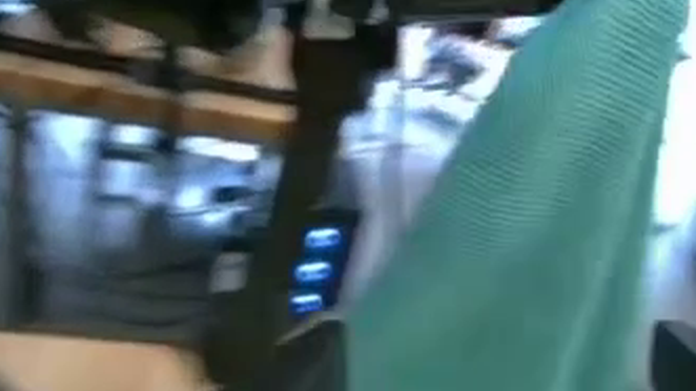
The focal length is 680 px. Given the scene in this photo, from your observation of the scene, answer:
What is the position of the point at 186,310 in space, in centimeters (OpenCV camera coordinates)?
(-45.1, 32.9, 202.6)

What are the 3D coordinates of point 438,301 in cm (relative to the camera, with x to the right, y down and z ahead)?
(2.5, 2.9, 18.7)

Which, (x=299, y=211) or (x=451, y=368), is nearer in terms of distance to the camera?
(x=451, y=368)

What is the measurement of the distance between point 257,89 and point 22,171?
22.10 inches

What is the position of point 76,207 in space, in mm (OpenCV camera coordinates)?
(-871, 42, 2390)

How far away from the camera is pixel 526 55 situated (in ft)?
0.607

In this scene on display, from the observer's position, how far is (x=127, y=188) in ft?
8.436

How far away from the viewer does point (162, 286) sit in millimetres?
2115

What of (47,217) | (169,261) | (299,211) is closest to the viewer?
(299,211)

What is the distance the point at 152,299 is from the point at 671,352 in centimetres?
206.2

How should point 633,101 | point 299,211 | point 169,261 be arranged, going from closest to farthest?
point 633,101, point 299,211, point 169,261

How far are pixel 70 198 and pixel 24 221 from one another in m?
0.699

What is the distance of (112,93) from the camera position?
61.38 inches

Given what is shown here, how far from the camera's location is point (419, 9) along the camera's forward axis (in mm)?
191

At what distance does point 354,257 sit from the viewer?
2187 millimetres

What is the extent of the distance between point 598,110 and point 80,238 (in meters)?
2.288

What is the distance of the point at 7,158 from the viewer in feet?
5.499

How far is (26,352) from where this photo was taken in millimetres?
722

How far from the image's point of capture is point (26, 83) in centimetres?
153.5

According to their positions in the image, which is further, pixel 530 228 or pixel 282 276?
pixel 282 276

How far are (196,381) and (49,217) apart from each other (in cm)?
118.0

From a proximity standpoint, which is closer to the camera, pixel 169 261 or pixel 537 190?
pixel 537 190

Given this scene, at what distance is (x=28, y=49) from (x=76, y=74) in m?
0.136
